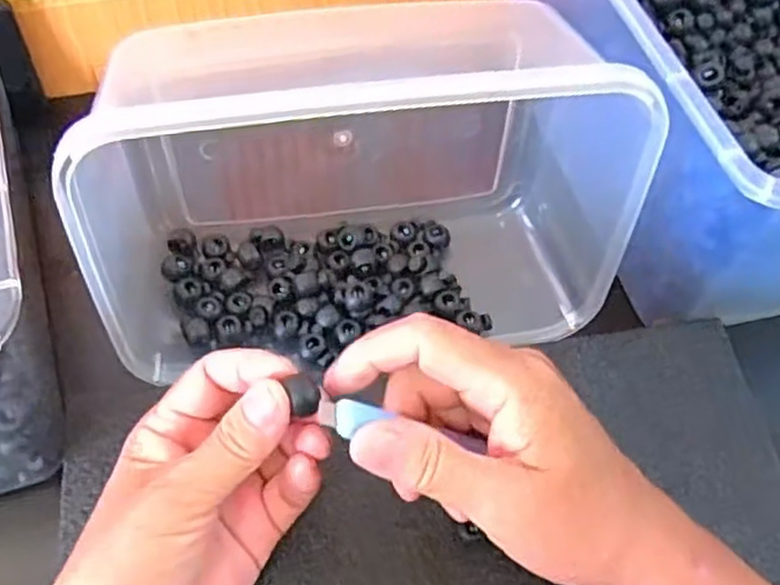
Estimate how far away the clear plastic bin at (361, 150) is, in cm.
35.0
